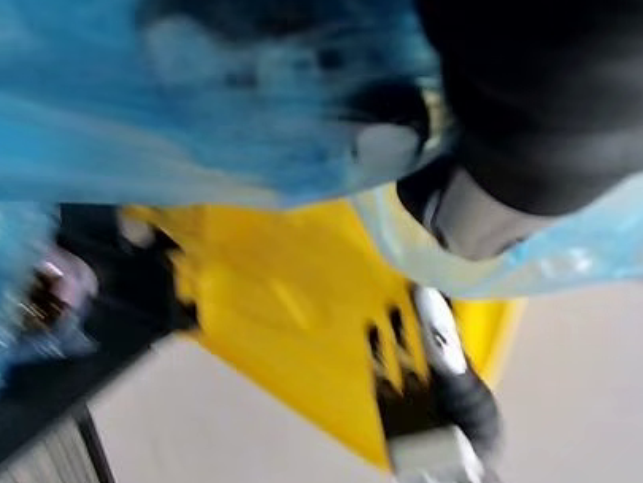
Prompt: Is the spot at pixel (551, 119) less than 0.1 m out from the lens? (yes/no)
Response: Yes.

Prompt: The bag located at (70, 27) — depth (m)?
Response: 0.117

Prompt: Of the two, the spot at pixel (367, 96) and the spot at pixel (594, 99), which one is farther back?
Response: spot at pixel (367, 96)

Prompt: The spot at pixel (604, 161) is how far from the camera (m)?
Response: 0.067

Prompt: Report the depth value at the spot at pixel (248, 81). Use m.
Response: 0.101

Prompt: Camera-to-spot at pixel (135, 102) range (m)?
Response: 0.117

